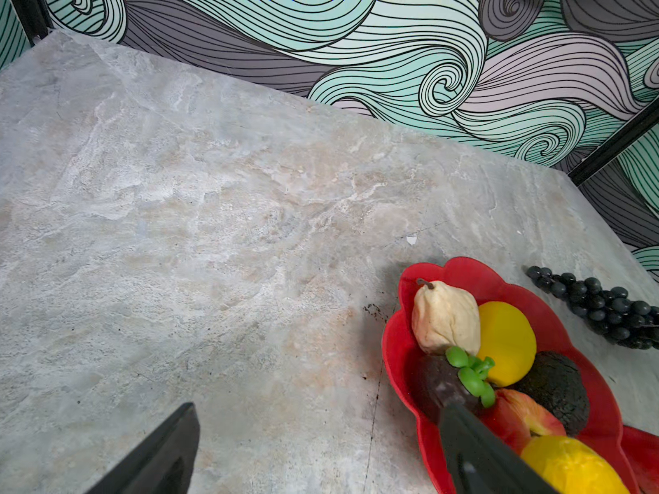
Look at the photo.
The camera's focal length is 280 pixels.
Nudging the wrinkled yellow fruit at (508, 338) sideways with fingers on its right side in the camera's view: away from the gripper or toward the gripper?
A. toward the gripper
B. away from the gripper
A
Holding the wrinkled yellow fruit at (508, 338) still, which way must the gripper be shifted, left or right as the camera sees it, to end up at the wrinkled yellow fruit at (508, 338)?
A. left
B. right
B
